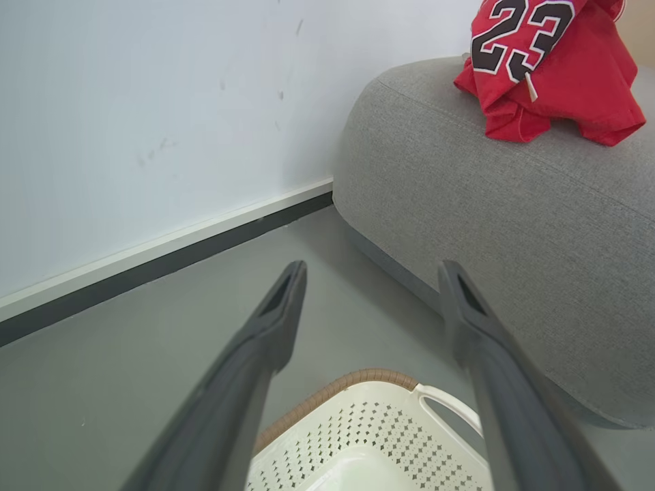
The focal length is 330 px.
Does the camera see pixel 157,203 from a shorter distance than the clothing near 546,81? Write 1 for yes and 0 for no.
0

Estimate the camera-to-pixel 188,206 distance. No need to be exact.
20 inches

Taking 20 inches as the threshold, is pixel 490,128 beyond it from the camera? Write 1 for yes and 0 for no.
0

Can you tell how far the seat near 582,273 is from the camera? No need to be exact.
12 inches

